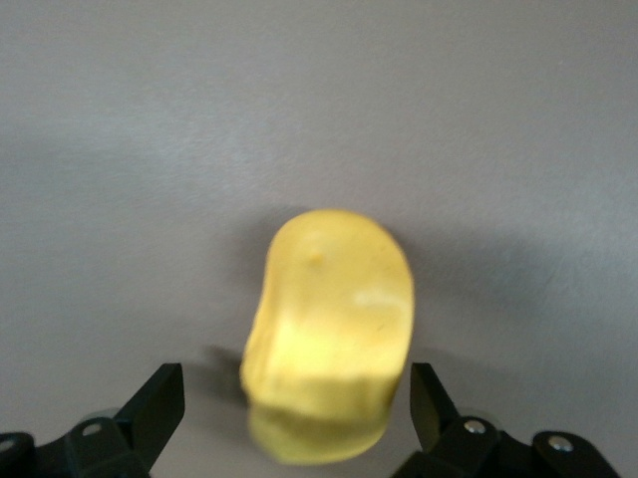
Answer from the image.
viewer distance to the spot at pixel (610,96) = 14 cm
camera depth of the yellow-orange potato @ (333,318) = 13 cm
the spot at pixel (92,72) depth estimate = 15 cm
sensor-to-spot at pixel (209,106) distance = 15 cm
